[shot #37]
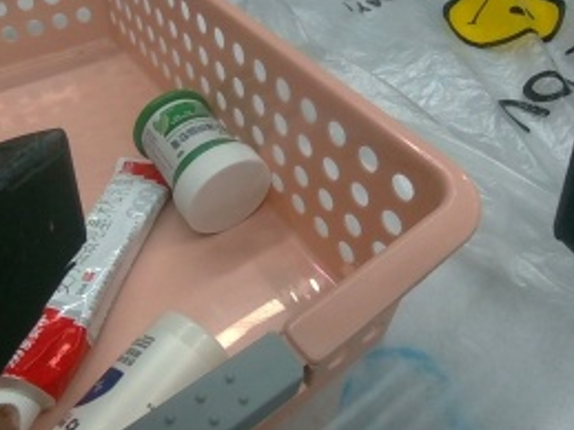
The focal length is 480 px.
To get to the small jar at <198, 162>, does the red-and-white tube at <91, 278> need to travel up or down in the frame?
up
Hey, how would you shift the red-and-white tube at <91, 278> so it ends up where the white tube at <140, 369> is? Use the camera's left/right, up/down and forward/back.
right 0.030 metres, down 0.019 metres, back 0.037 metres
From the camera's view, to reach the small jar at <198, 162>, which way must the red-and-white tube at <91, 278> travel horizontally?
right
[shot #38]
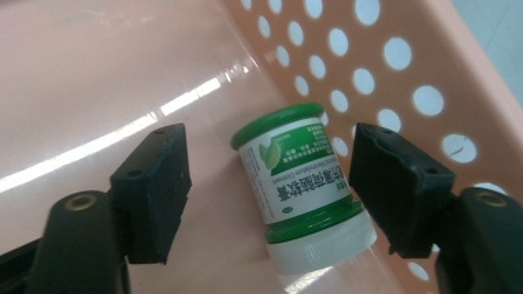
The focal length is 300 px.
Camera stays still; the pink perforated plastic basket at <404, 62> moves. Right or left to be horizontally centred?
left
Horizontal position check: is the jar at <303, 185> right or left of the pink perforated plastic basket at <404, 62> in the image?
left
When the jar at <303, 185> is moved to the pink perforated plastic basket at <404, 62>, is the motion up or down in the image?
up
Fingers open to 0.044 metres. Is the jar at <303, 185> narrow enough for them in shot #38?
yes
